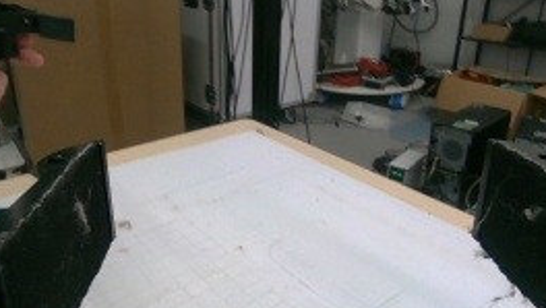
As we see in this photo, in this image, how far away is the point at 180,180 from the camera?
26.68 inches

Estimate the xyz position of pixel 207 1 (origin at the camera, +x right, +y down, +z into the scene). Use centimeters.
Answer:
(-33.1, -77.3, 224.2)

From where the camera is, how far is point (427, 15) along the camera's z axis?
3420mm

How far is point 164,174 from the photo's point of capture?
0.695 m

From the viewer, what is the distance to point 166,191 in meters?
0.649

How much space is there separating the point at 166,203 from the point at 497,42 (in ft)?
9.617

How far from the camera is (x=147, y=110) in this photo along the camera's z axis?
2.145m

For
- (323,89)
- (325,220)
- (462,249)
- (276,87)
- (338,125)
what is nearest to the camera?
(462,249)

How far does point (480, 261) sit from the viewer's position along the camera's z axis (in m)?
0.519

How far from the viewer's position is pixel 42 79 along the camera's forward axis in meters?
1.848

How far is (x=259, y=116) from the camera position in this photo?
1760 mm

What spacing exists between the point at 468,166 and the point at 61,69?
5.612 ft

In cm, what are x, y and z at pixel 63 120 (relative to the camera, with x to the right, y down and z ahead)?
(-94.2, -14.8, 195.6)

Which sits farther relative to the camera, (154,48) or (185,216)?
(154,48)

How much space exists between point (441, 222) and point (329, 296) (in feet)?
0.707

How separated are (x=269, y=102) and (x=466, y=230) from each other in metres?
1.222

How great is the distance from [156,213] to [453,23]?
3.256 m

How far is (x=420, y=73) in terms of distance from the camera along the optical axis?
3.389m

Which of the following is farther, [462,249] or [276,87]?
[276,87]

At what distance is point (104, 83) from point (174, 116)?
1.304 feet

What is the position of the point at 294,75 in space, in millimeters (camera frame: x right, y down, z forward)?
(127, -476, 2731)

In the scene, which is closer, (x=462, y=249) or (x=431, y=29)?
(x=462, y=249)

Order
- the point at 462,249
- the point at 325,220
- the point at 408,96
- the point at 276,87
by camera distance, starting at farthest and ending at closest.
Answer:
the point at 408,96 → the point at 276,87 → the point at 325,220 → the point at 462,249
